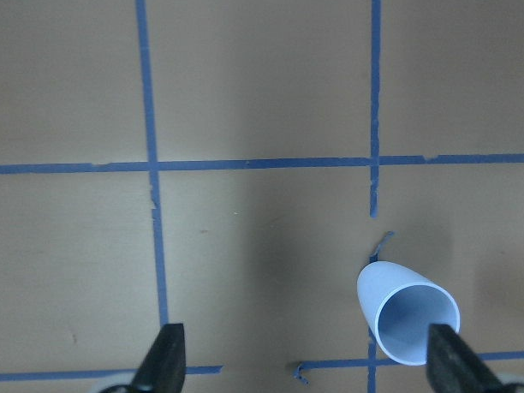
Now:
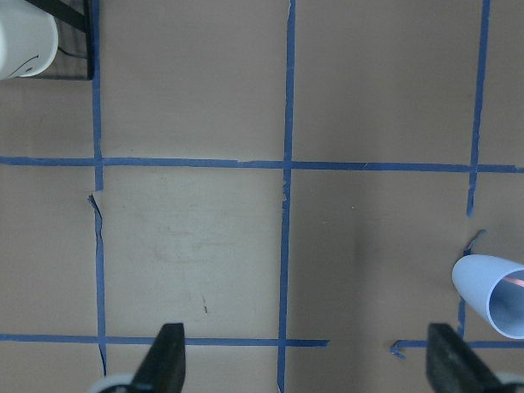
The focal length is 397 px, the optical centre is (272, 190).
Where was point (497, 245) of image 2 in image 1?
[408, 248]
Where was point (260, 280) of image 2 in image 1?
[133, 302]
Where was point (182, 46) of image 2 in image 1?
[12, 29]
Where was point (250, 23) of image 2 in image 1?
out of view
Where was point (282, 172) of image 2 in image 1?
[148, 175]
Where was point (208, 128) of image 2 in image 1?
[53, 127]
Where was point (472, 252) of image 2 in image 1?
[378, 258]
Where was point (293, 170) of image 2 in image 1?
[160, 172]
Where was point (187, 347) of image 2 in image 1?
[58, 381]
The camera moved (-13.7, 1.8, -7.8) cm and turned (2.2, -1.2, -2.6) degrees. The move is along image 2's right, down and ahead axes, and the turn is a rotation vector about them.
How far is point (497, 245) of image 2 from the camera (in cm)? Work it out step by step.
Same point in image 1: (408, 248)
Lens distortion: small
Without the rotation = (408, 248) rotated by (-2.2, 1.2, 2.6) degrees = (415, 271)
Parallax in x = 415 - 497 = -82 px
Pixels from centre = 415 - 272 = 143 px
Depth = (focal length * move right - pixels from centre * move ahead) / parallax = (397 * (-13.7) - 143 * (-7.8)) / (-82) = (-5438.9 - (-1115.4)) / (-82) = -4323.5 / (-82) = 52.7 cm
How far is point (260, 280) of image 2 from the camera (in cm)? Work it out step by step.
Same point in image 1: (133, 302)
Lens distortion: small
Without the rotation = (133, 302) rotated by (-2.2, 1.2, 2.6) degrees = (135, 311)
Parallax in x = 135 - 260 = -125 px
Pixels from centre = 135 - 272 = -137 px
Depth = (focal length * move right - pixels from centre * move ahead) / parallax = (397 * (-13.7) - (-137) * (-7.8)) / (-125) = (-5438.9 - 1068.6) / (-125) = -6507.5 / (-125) = 52.1 cm
